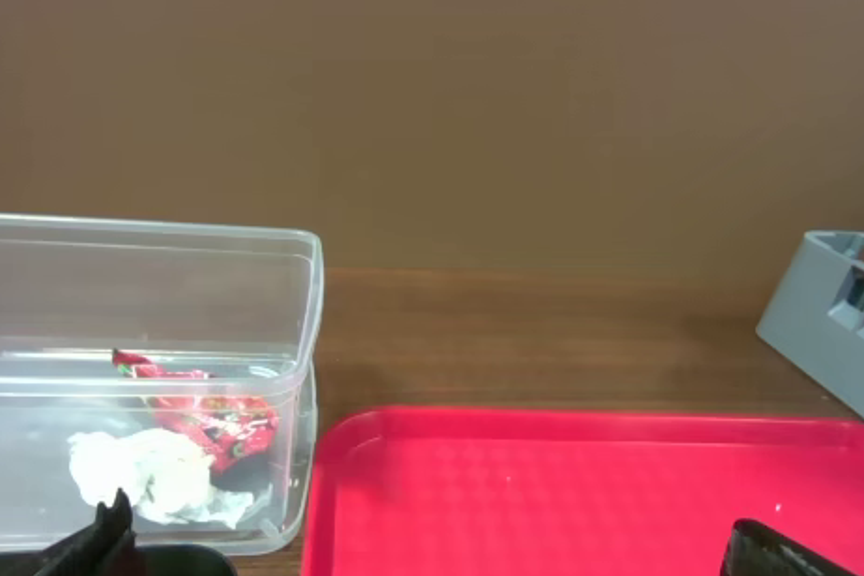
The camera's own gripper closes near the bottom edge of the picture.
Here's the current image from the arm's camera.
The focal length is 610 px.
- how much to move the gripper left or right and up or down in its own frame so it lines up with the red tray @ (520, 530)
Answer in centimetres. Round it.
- right 5 centimetres / down 16 centimetres
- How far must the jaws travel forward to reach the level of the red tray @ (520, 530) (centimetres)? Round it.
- 18 centimetres
